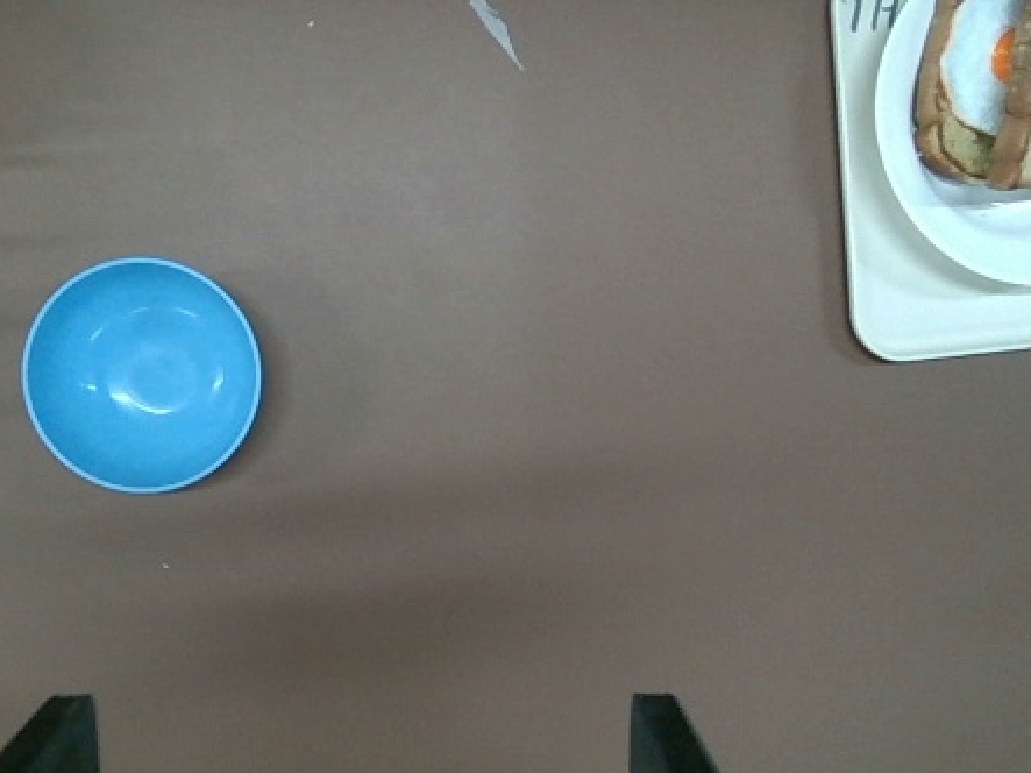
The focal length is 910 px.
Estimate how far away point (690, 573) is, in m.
0.59
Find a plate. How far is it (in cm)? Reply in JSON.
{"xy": [1018, 236], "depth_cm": 59.3}
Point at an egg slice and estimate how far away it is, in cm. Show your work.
Position in the image: (978, 54)
Opposite edges: (949, 43), (1008, 56)
Span in the image = √((1008 − 949)² + (56 − 43)²) = 60 px
True span ≈ 3.5 cm
Depth = focal length × true span ÷ span in the image = 910 × 3.5 ÷ 60 = 53.1 cm
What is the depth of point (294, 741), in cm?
57.7
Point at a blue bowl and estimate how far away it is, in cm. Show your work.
Position in the image: (140, 352)
Opposite edges: (22, 376), (261, 376)
Span in the image = 261 − 22 = 239 px
True span ≈ 13.8 cm
Depth = focal length × true span ÷ span in the image = 910 × 13.8 ÷ 239 = 52.5 cm
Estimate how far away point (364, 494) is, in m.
0.57
